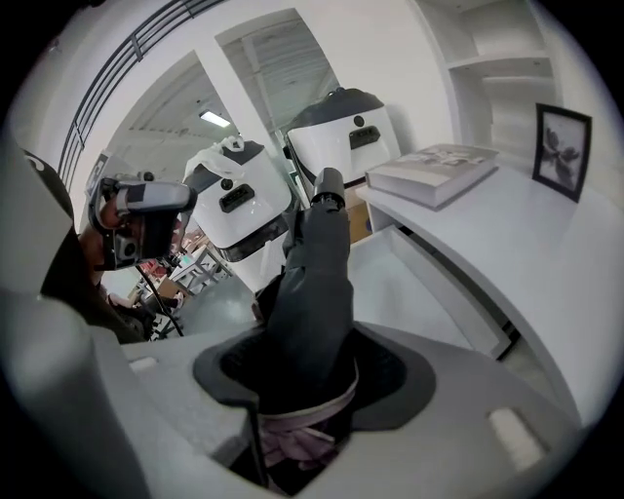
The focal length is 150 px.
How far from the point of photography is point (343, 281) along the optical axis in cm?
9.7

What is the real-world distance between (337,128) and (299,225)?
69.4 centimetres

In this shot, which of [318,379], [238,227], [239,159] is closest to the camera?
[318,379]

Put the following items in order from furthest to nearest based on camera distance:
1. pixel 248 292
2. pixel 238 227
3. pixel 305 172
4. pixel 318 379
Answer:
pixel 248 292 → pixel 305 172 → pixel 238 227 → pixel 318 379

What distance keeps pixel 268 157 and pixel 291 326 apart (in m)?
0.805

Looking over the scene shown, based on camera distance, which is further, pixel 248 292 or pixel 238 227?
pixel 248 292

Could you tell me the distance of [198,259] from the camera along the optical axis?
1750mm

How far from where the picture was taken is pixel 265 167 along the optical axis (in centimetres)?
64.9

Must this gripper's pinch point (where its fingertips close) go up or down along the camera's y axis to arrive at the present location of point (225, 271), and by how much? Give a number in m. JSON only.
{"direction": "down", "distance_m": 0.309}

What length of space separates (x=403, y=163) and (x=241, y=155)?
0.642 meters

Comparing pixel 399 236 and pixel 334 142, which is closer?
pixel 399 236

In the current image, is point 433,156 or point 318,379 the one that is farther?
point 433,156

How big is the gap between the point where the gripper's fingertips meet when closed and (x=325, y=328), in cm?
3.1

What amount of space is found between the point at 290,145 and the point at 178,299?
306.7cm

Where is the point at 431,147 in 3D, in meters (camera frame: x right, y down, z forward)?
(0.311, -0.265, 0.276)

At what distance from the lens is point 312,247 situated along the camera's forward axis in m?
0.104

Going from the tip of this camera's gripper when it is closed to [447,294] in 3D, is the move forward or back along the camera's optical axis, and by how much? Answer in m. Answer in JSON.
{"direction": "forward", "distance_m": 0.111}

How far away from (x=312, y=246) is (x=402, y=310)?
0.992 ft

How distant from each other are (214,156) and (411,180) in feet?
2.337

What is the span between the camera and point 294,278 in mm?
97

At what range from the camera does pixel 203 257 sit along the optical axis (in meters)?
1.864

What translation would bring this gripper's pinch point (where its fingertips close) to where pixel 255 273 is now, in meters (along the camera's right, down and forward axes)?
(-0.320, 0.091, 0.705)

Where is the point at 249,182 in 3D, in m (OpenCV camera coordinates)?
(-0.294, -0.305, 0.618)

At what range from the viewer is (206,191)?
55.5cm

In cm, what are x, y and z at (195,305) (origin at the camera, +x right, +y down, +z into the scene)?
(-187.4, 91.5, 190.4)

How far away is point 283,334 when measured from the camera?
0.082m

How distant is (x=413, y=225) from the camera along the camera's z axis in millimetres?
177
